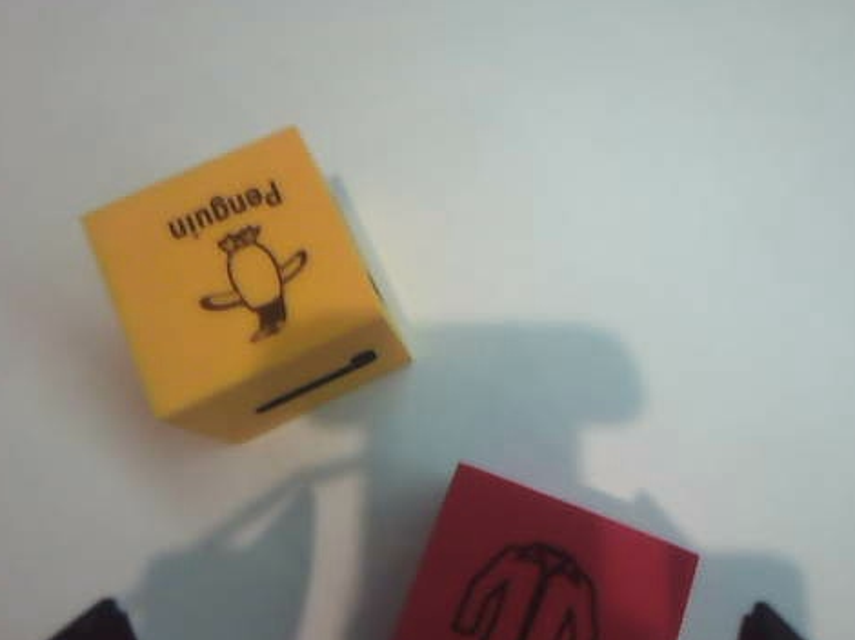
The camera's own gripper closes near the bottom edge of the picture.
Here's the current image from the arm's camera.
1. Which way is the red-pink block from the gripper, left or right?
right
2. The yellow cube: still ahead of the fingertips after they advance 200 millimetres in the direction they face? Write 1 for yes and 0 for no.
0
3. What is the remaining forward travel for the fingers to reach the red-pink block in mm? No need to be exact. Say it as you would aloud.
thirty-nine millimetres
